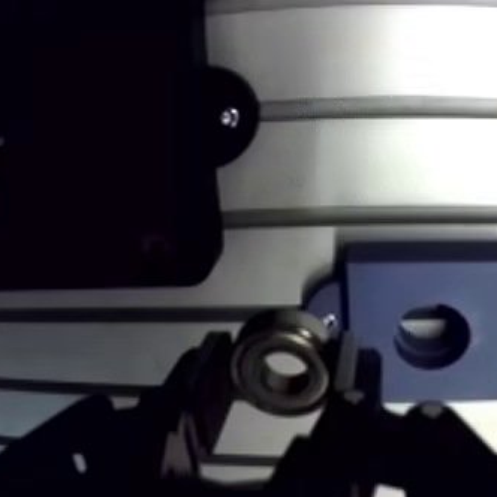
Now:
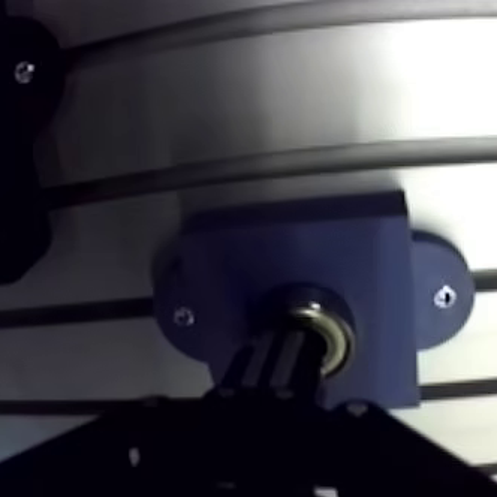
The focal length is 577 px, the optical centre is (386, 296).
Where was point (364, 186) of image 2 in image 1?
[477, 235]
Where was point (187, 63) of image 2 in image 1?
[360, 130]
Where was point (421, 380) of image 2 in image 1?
out of view
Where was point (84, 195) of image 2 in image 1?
[250, 220]
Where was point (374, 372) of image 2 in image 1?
[479, 373]
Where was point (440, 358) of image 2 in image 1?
out of view
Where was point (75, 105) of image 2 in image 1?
[257, 148]
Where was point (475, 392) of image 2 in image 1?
out of view
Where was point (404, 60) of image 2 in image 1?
out of view
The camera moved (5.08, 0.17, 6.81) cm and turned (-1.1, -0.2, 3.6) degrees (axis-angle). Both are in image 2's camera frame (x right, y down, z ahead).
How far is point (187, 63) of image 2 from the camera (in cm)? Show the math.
Match in image 1: (360, 130)
Lens distortion: too large to triangulate
Depth by eye ≈ 17.1 cm
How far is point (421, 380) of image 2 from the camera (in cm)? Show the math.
Match in image 1: out of view, so can't triangulate
Depth by eye ≈ 23.3 cm
